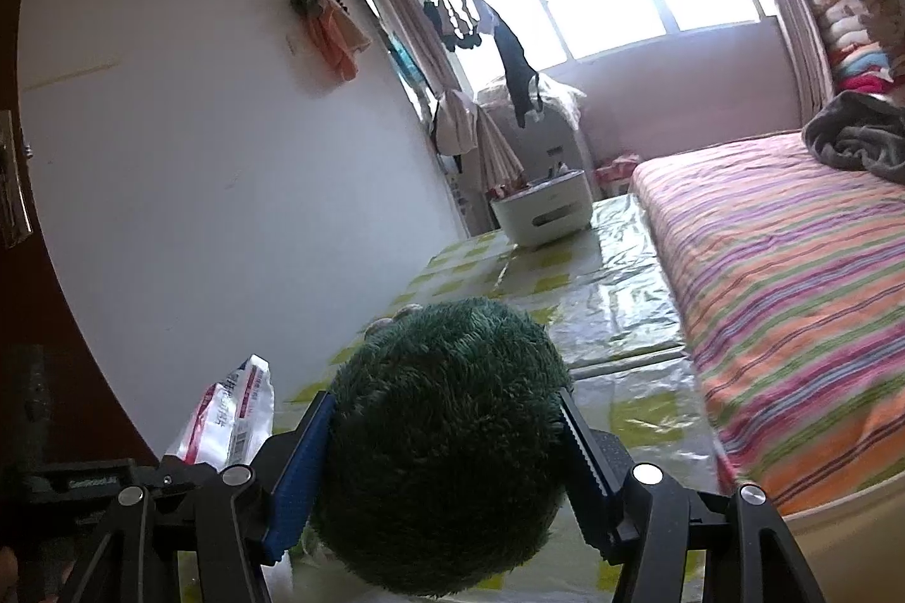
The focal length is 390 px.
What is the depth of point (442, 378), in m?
0.098
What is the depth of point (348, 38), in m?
1.089
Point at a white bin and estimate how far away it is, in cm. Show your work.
Location: (542, 208)
Endpoints: (536, 185), (557, 239)
Size in the image = sqrt((557 - 536)^2 + (239 - 185)^2) = 58 px
True size: about 11.7 cm
Depth = focal length * true size / size in the image = 390 * 11.7 / 58 = 78.7 cm
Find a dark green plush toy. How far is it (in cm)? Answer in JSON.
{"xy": [444, 445], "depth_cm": 9.0}
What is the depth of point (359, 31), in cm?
109.5
